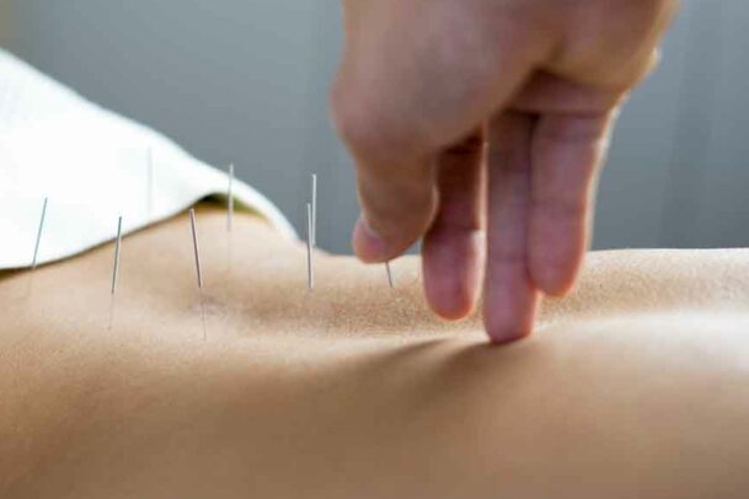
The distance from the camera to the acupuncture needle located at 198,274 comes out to 573 mm.
